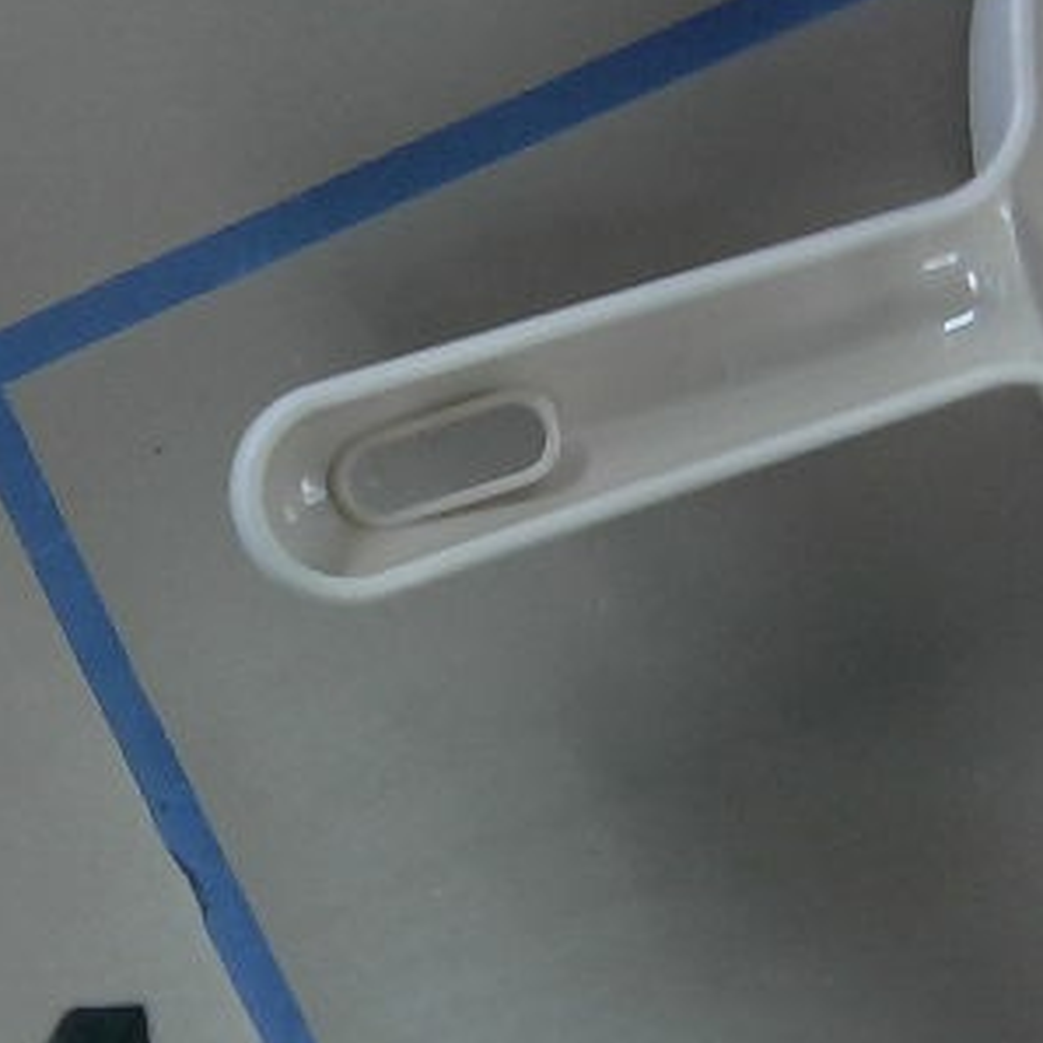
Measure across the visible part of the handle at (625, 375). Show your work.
Actual size ≈ 3.0 cm
Edges: (602, 299), (662, 497)
Size in the image = √((662 − 602)² + (497 − 299)²) = 207 px
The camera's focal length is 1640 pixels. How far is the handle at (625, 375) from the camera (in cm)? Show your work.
Distance from the camera = focal length × actual size ÷ size in the image = 1640 × 3.0 ÷ 207 = 23.8 cm
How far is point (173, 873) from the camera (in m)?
0.33
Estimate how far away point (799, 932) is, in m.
0.33
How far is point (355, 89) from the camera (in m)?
0.31
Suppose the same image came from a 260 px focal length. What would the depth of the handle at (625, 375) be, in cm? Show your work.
Distance from the camera = focal length × actual size ÷ size in the image = 260 × 3.0 ÷ 207 = 3.8 cm
